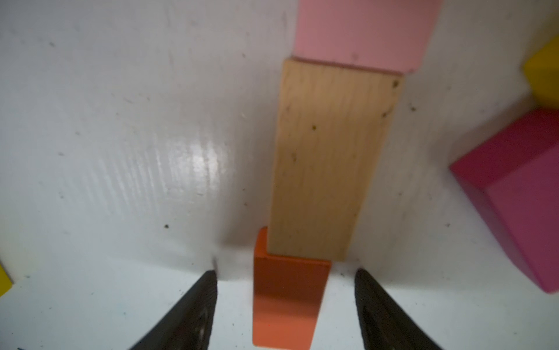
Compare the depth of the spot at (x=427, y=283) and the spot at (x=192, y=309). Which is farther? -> The spot at (x=427, y=283)
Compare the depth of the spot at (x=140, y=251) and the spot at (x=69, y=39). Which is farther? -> The spot at (x=140, y=251)
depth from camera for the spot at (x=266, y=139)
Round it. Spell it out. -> Seven centimetres
